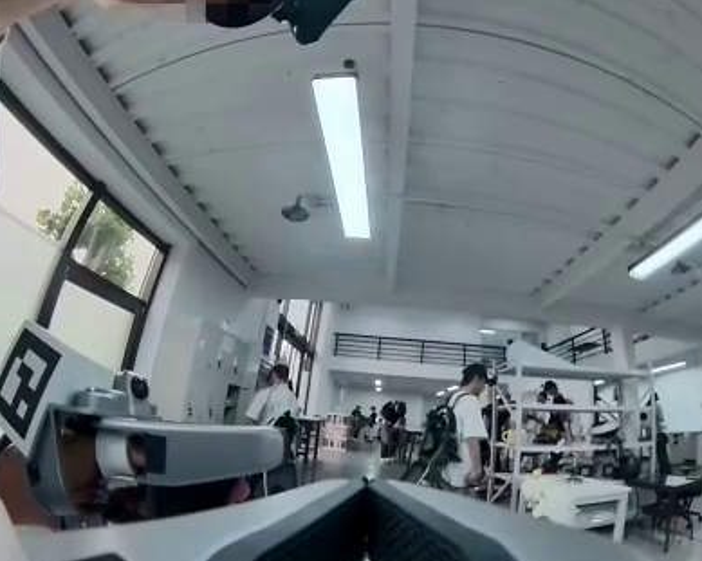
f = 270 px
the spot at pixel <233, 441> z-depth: 12 cm
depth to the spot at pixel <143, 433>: 11 cm
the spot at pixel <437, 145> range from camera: 173 cm
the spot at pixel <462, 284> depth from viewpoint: 324 cm
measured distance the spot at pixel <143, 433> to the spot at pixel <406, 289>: 333 cm
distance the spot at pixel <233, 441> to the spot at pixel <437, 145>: 198 cm
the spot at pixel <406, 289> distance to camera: 334 cm
